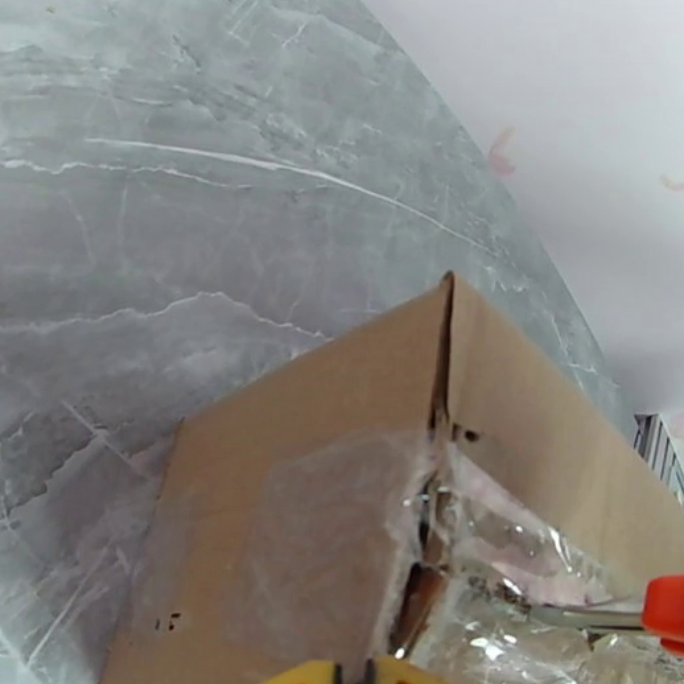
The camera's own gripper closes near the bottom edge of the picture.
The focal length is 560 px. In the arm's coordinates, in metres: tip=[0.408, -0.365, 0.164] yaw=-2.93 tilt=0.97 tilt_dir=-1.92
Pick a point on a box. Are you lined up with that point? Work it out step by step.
Box: pixel (292, 530)
Spot straight below the gripper: (245, 645)
Offset right in the picture ~ 0.005 m
Offset up in the picture ~ 0.030 m
Picture right, in the arm's axes = (cos(yaw), sin(yaw)) = (cos(-2.93), sin(-2.93)) = (-0.978, -0.210)
Picture up, in the arm's axes = (-sin(yaw), cos(yaw)) = (0.210, -0.978)
Move = offset right * picture right + offset up * picture up = 0.005 * (-0.978, -0.210) + 0.030 * (0.210, -0.978) = (0.001, -0.030) m
New position = tip + move = (0.408, -0.365) + (0.001, -0.030) = (0.409, -0.395) m
Length of the move = sqrt(0.001**2 + (-0.030)**2) = 0.030 m
Lined up (within 0.02 m)? 0.030 >= 0.02, so no
